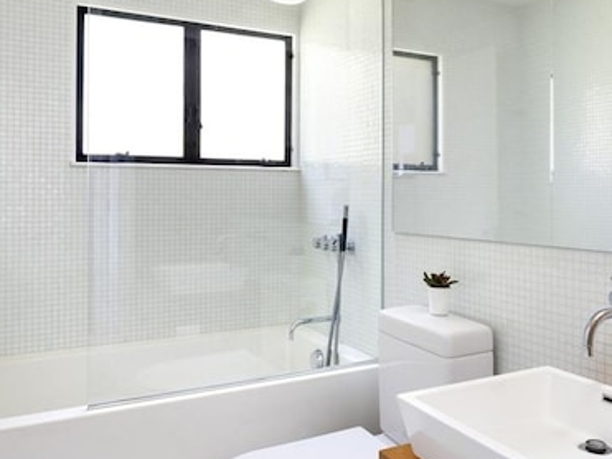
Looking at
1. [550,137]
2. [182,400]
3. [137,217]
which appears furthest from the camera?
[137,217]

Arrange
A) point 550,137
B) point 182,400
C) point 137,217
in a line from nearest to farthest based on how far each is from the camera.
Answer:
1. point 550,137
2. point 182,400
3. point 137,217

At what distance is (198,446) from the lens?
6.65 ft

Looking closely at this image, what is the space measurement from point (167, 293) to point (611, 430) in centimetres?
186

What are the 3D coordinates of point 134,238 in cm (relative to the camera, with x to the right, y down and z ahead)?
(-70, 4, 242)

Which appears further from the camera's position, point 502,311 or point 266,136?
point 266,136

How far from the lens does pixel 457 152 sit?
200cm

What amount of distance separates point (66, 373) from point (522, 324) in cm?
211

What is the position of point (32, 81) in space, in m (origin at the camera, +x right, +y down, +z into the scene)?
(-1.26, -0.69, 2.77)

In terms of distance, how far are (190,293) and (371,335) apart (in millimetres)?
825

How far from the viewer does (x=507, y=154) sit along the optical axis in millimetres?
1719

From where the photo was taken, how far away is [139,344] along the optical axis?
2.29 m

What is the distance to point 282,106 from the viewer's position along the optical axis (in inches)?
104

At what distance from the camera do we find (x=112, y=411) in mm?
1942

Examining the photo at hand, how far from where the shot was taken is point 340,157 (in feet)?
8.48

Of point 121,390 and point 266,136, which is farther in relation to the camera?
point 266,136

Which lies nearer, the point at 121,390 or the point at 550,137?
the point at 550,137

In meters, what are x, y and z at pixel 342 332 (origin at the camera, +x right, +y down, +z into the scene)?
(0.17, 0.47, 2.55)

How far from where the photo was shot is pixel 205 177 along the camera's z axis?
2.59 m

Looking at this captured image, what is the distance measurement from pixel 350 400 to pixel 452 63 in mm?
1374

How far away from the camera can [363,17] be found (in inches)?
98.7

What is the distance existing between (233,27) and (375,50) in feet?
2.12

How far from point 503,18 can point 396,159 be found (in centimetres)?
75
